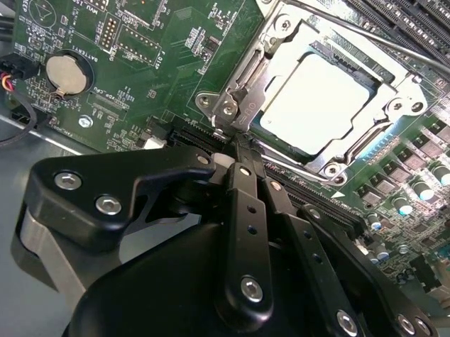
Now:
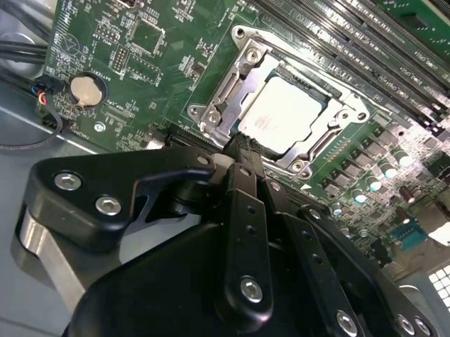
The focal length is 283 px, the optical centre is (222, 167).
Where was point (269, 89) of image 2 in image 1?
[302, 71]
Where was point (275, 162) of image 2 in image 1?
[304, 165]
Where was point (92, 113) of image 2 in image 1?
[76, 105]
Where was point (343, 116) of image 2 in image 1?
[396, 107]
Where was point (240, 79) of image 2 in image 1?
[265, 58]
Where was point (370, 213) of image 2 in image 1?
[414, 226]
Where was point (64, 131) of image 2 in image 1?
[41, 127]
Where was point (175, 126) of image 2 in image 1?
[180, 120]
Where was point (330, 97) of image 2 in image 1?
[380, 82]
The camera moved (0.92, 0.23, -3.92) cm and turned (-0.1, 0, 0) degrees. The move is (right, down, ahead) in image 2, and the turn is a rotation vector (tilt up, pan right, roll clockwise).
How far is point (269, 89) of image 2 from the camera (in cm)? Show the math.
Match in image 1: (302, 71)
Lens distortion: small
With the camera's turn undone = (302, 71) rotated by (0.1, 0, 0) degrees = (302, 70)
Disparity in x = 302 - 269 = 33 px
Pixels from centre = 302 - 222 = 80 px
Depth = (focal length * move right - pixels from centre * move ahead) / disparity = (283 * 0.92 - 80 * (-3.92)) / 33 = (260.36 - (-313.6)) / 33 = 573.96 / 33 = 17.4 cm
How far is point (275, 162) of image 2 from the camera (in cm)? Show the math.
Match in image 1: (304, 165)
Lens distortion: small
With the camera's turn undone = (304, 165) rotated by (0.1, 0, 0) degrees = (304, 165)
Disparity in x = 304 - 275 = 29 px
Pixels from centre = 304 - 222 = 82 px
Depth = (focal length * move right - pixels from centre * move ahead) / disparity = (283 * 0.92 - 82 * (-3.92)) / 29 = (260.36 - (-321.44)) / 29 = 581.8 / 29 = 20.1 cm
